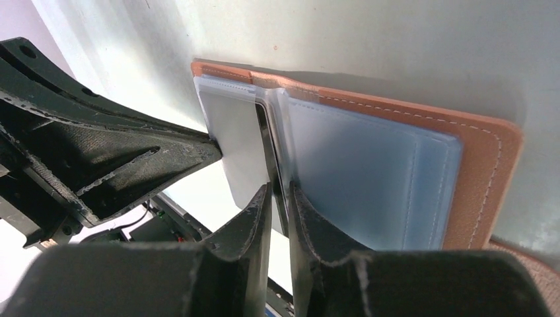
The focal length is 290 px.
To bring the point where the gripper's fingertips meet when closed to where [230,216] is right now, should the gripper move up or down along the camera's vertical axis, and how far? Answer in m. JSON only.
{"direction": "down", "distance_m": 0.037}

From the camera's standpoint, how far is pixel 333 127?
0.11 meters

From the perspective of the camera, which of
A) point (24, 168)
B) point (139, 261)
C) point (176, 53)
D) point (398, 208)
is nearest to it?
point (139, 261)

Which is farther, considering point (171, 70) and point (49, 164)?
point (171, 70)

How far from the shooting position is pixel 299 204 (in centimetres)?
11.2

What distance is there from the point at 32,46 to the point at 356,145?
0.18m

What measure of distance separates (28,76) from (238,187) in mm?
126

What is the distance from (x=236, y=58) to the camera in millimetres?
139

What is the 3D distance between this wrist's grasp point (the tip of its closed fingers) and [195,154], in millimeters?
57

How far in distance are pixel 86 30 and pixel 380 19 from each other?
0.36 metres

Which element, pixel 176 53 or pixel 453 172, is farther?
pixel 176 53

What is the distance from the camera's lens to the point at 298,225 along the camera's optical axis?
91 mm

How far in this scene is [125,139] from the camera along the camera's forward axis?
15.4 cm

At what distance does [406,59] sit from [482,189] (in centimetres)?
4.3

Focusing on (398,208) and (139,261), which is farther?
(398,208)

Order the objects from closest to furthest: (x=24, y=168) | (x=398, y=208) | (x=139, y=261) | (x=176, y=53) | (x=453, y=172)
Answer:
(x=139, y=261) < (x=453, y=172) < (x=398, y=208) < (x=24, y=168) < (x=176, y=53)

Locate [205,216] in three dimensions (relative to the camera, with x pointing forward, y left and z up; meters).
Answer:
(0.327, 0.088, -0.067)

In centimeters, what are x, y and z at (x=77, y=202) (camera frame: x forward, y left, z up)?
(15.3, 11.1, -2.4)

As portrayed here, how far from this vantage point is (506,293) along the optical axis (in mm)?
30

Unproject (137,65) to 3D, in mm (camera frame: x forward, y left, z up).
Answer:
(250, 128, 83)

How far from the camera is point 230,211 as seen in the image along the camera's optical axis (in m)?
0.26

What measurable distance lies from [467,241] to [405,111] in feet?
0.15

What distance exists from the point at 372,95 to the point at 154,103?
0.757 ft

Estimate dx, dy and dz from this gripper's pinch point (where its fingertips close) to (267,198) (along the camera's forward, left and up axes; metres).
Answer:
(-0.027, 0.005, 0.000)

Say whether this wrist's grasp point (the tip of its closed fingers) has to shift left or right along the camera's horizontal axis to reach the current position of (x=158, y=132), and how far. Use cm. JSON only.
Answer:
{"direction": "left", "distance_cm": 6.7}

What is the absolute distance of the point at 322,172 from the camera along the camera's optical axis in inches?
4.88

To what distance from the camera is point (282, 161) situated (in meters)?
0.14
